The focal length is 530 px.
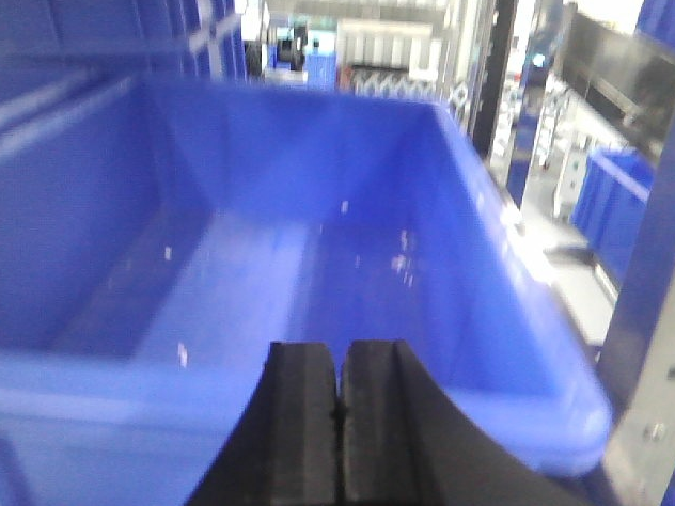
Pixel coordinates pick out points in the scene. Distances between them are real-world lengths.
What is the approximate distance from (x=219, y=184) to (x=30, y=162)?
10.10 inches

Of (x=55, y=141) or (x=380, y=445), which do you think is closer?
(x=380, y=445)

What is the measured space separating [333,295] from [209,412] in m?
0.343

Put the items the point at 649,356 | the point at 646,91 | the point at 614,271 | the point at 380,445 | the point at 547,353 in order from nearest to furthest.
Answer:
the point at 380,445 → the point at 547,353 → the point at 649,356 → the point at 646,91 → the point at 614,271

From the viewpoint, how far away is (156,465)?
20.2 centimetres

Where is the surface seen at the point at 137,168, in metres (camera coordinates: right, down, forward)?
(-0.216, -0.092, 0.574)

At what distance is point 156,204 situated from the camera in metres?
0.629

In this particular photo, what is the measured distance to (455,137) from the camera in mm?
468

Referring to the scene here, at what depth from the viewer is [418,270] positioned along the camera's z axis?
563 millimetres

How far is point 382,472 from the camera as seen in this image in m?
0.077

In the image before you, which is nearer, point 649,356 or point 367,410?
point 367,410

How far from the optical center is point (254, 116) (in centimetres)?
59.3

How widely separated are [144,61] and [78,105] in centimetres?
15.5

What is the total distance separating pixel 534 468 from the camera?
19.3cm

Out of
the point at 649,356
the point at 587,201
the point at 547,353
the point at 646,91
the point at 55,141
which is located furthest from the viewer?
the point at 587,201

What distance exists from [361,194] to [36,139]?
13.55 inches

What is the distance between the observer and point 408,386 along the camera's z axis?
0.303 feet

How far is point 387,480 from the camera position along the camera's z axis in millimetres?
75

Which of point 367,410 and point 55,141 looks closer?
point 367,410

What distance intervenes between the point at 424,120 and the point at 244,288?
266 millimetres

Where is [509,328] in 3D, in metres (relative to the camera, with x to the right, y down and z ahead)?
(0.086, 0.037, 0.267)

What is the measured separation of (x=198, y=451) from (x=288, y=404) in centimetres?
12.1

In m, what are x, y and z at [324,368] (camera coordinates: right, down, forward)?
(-0.002, 0.021, 0.098)
